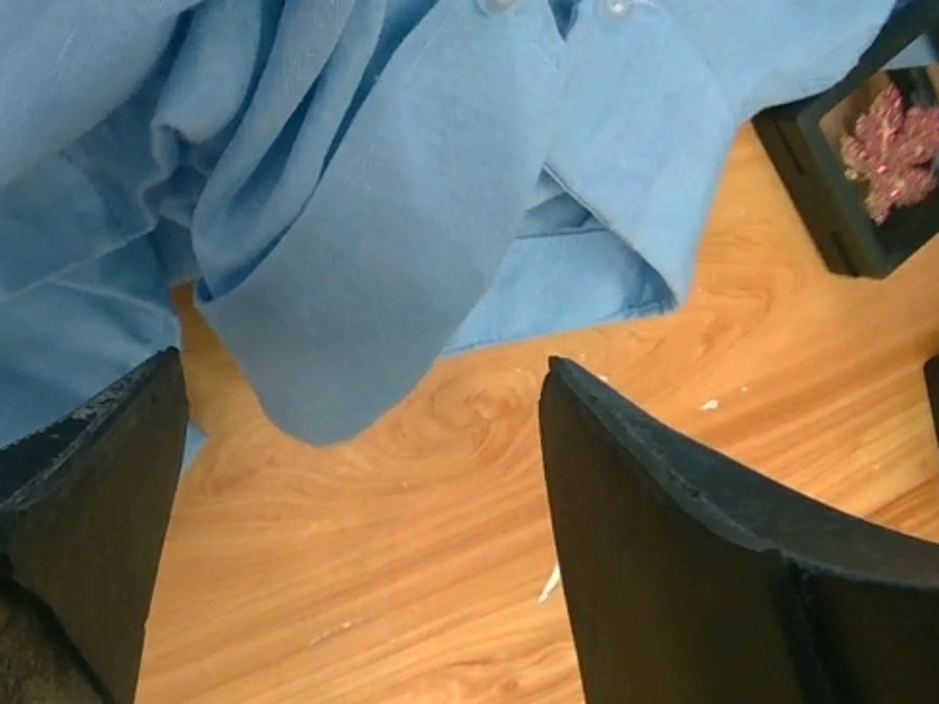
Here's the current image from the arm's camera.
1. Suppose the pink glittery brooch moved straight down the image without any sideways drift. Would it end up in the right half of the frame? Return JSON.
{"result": "yes"}
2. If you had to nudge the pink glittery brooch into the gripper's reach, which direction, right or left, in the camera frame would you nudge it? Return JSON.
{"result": "left"}
